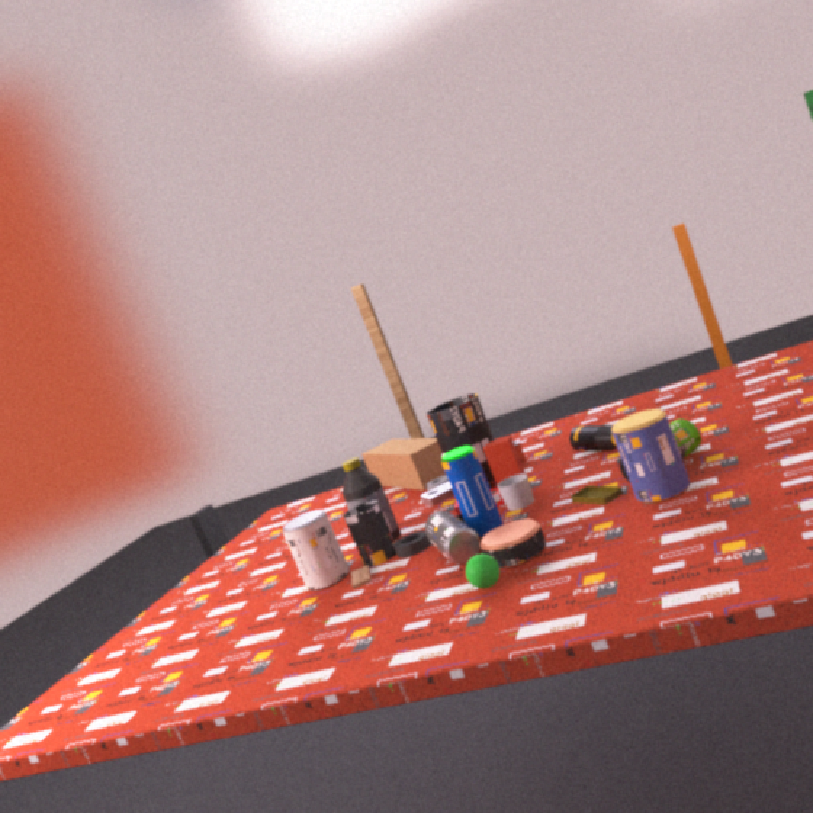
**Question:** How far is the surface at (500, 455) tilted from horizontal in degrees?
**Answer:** 90

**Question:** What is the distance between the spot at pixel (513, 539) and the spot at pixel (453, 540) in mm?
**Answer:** 100

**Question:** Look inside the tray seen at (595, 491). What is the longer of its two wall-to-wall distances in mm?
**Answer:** 73

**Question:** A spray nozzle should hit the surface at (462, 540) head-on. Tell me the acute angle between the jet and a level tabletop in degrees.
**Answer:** 1

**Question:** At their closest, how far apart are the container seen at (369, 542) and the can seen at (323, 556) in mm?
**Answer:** 23

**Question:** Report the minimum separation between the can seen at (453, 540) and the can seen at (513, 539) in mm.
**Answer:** 14

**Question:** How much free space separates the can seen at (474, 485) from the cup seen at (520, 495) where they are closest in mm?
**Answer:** 49

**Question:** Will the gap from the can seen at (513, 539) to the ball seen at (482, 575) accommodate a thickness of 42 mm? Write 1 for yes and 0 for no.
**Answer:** 0

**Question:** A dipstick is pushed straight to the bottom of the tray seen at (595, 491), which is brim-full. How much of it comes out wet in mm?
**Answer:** 8

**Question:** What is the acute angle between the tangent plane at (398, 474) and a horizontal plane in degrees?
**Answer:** 90

